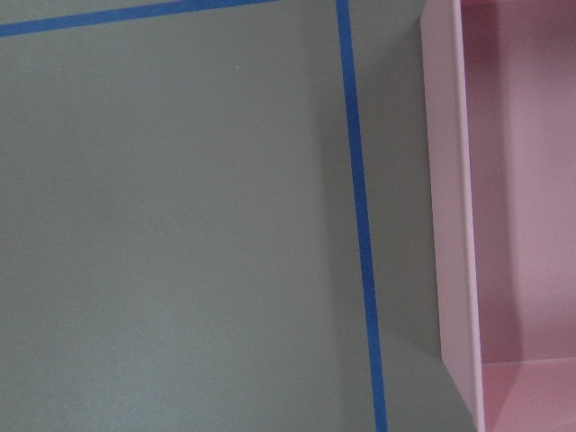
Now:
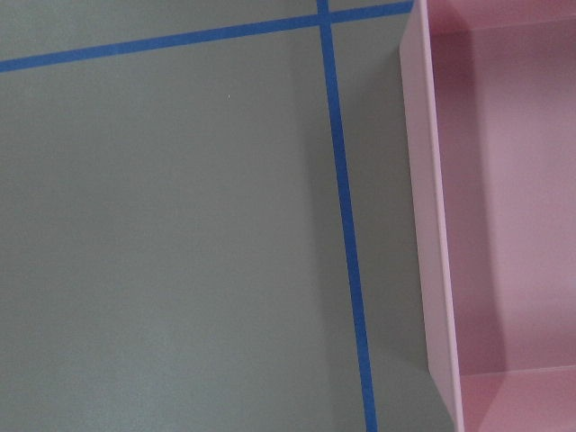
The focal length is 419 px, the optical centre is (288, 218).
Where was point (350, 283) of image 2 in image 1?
[362, 267]
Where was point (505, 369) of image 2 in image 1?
[521, 359]
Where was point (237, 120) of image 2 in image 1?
[246, 93]
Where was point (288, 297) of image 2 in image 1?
[297, 281]
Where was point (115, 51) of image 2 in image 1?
[117, 17]
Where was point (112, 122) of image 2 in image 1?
[113, 94]
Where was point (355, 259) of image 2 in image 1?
[368, 243]
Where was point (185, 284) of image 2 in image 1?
[190, 267]
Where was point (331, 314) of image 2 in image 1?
[342, 300]
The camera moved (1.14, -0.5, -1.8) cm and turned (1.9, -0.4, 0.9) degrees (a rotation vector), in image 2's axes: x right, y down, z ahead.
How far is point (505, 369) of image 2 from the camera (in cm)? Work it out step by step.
Match in image 1: (521, 359)
Lens distortion: small
With the camera's turn undone = (521, 359) rotated by (-1.9, 0.4, -0.9) degrees = (530, 371)
Parallax in x = 530 - 505 = 25 px
Pixels from centre = 530 - 288 = 242 px
Depth = (focal length × move right - pixels from centre × move ahead) / parallax = (419 × 1.14 - 242 × (-1.8)) / 25 = (477.66 - (-435.6)) / 25 = 913.26 / 25 = 36.5 cm
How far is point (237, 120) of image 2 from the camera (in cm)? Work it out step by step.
Match in image 1: (246, 93)
Lens distortion: small
With the camera's turn undone = (246, 93) rotated by (-1.9, 0.4, -0.9) degrees = (247, 109)
Parallax in y = 109 - 120 = -11 px
Pixels from centre = 109 - 218 = -109 px
Depth = (focal length × move down - pixels from centre × move ahead) / parallax = (419 × (-0.5) - (-109) × (-1.8)) / (-11) = (-209.5 - 196.2) / (-11) = -405.7 / (-11) = 36.9 cm
